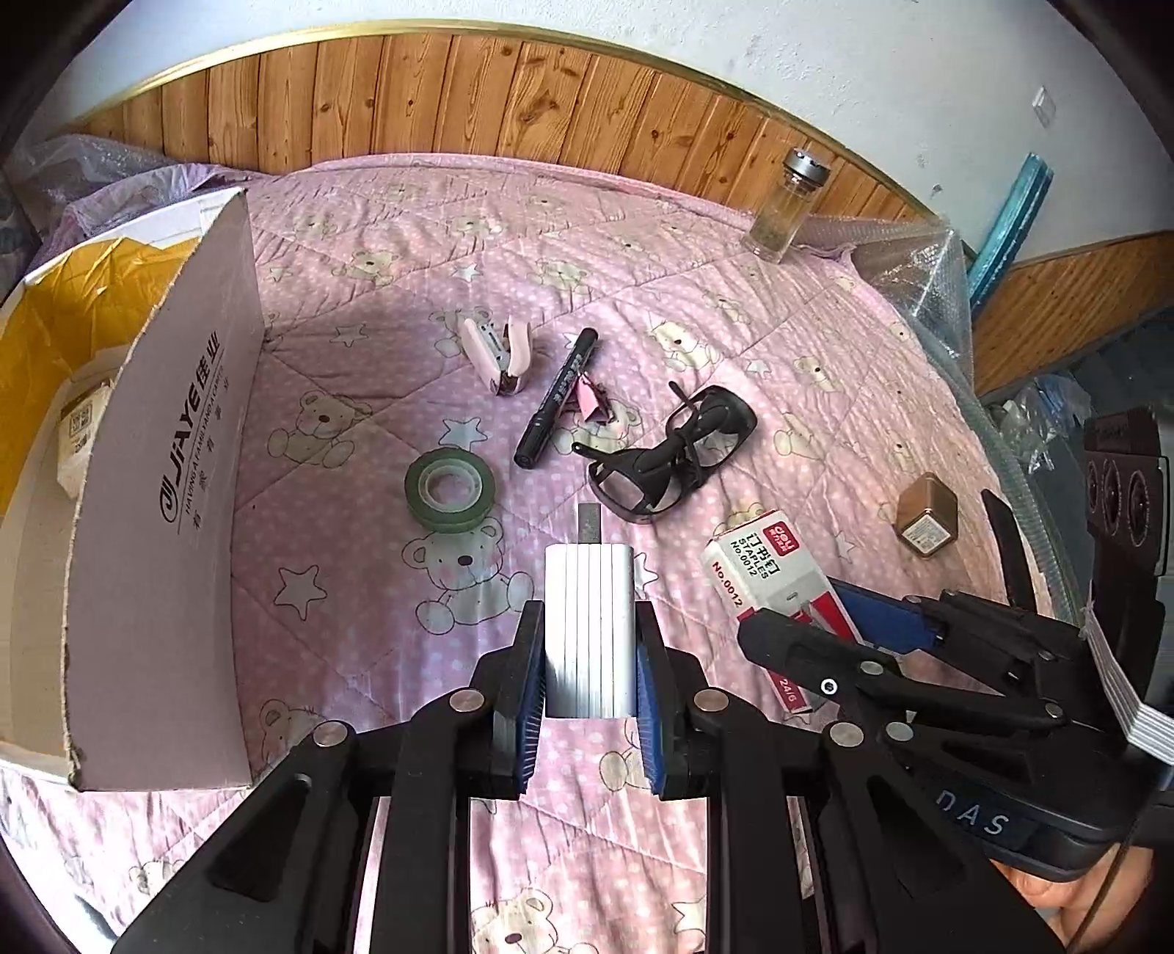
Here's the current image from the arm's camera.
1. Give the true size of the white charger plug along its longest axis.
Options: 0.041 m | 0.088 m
0.041 m
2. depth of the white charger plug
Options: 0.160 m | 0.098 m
0.098 m
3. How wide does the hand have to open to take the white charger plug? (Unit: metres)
0.020 m
